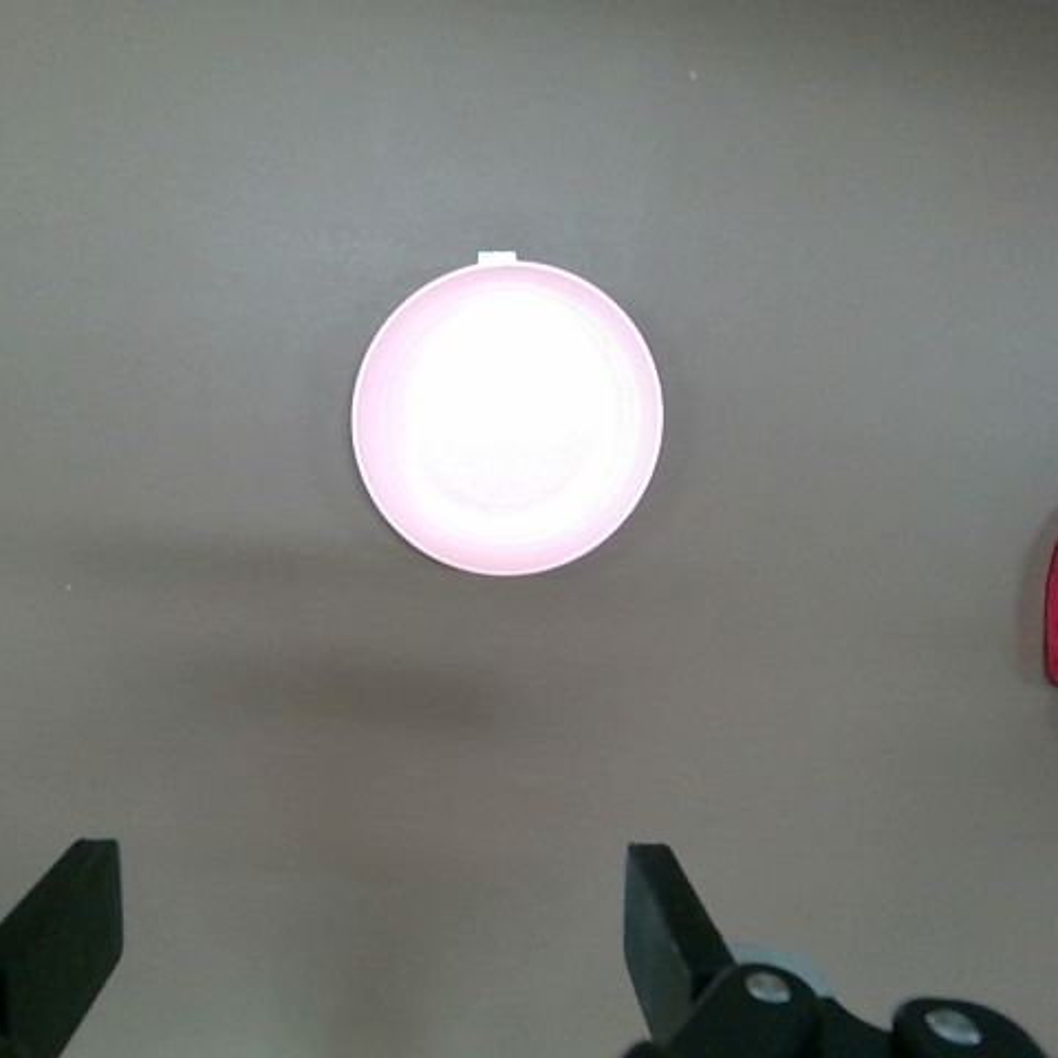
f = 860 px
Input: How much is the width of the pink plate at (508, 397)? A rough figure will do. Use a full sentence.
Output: The physical width of the pink plate at (508, 397) comes out to 197 mm.
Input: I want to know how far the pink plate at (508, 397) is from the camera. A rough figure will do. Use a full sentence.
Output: The estimated depth of the pink plate at (508, 397) from the camera is 556 mm.
